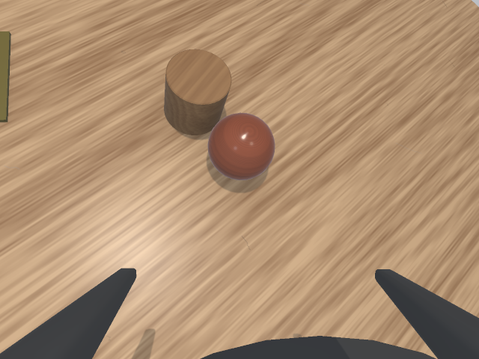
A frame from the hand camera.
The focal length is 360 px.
From the wrist camera view, how far is the ball from the fingertips? Give it in cm.
Answer: ~14.5 centimetres
Compute the distance along the gripper's forward axis from the finger tips to the cylinder. Give it in cm.
Answer: ~15.3 centimetres
In the gripper's frame, where vertically is the cylinder compared with the gripper's line of pointing? Give it in cm.
Answer: 8.6 centimetres up
You're trying to reach the cylinder. Move left or right?
Answer: Left
Looking at this frame, how far are the fingertips from the spot at pixel [261, 84]? Give it in cm.
Answer: ~26.0 centimetres
What's the remaining forward stroke to the spot at pixel [141, 23]? Give it in cm.
Answer: ~24.4 centimetres
